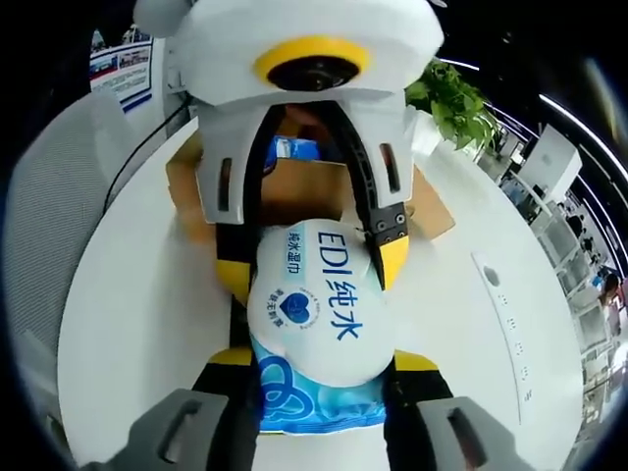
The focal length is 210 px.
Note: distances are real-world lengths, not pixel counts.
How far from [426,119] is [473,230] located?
1.100 feet

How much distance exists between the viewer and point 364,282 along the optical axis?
0.375 feet

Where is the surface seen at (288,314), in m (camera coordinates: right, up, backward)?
(-0.016, -0.028, -0.093)

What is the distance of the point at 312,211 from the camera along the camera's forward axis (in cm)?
17.7

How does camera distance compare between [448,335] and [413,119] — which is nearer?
[448,335]

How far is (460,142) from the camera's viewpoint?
425mm

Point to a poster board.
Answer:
(123, 69)

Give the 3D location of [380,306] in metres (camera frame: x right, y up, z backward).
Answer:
(0.031, -0.028, -0.106)

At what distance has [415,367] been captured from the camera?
3.07 inches

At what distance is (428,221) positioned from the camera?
8.28 inches

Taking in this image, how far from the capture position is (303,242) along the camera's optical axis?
125 millimetres

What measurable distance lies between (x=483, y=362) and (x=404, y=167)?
0.761 ft

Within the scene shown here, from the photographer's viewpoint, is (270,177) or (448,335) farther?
(448,335)

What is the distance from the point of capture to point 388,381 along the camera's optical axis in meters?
0.076

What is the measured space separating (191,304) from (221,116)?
0.145 meters

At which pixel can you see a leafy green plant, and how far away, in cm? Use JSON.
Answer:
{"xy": [456, 103], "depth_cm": 33.6}

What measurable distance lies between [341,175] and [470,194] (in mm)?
483

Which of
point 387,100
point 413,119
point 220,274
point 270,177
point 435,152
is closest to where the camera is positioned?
point 387,100

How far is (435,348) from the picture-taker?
6.51 inches
